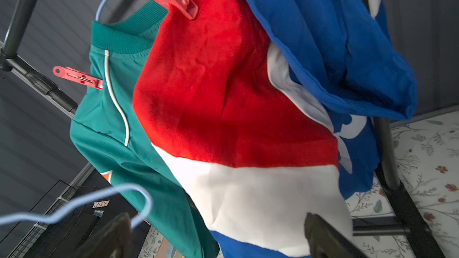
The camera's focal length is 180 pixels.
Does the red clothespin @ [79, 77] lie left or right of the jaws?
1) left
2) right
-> 1)
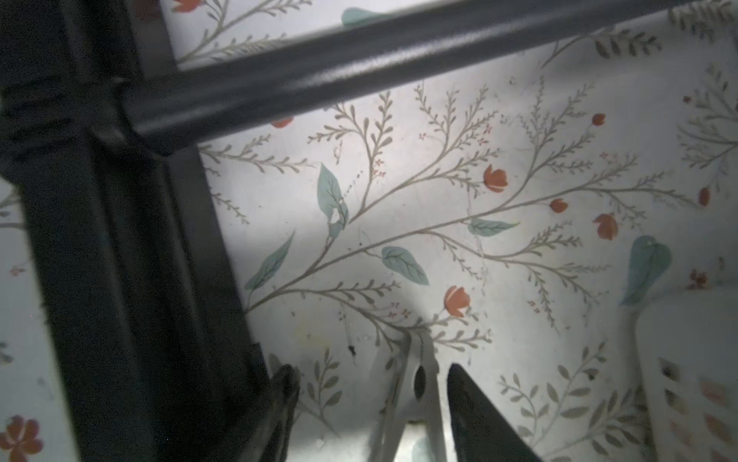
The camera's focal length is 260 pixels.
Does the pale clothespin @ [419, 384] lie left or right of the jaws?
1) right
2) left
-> 1)
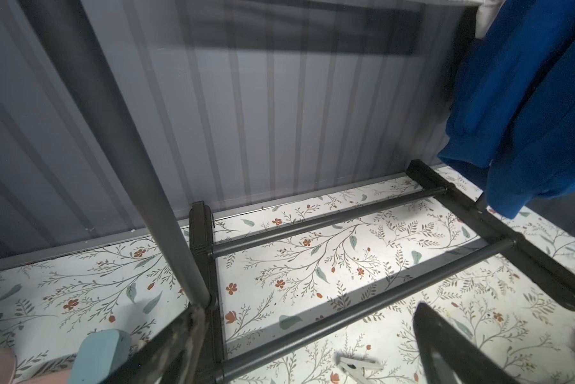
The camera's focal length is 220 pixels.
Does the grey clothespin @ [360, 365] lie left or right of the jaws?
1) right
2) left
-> 1)
